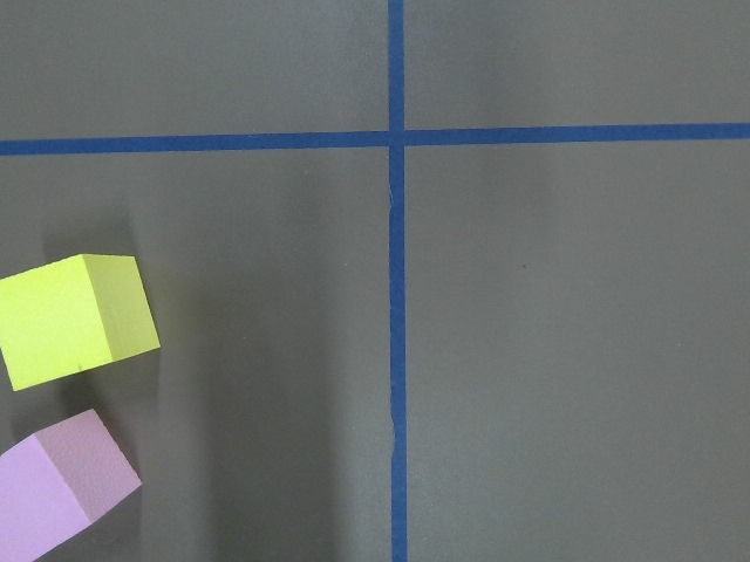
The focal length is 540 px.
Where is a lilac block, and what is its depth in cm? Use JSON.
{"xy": [66, 474], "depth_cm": 30.3}
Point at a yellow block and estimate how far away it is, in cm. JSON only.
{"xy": [74, 313], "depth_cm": 29.8}
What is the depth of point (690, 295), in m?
0.342
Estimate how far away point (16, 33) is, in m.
0.358
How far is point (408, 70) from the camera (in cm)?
34.7
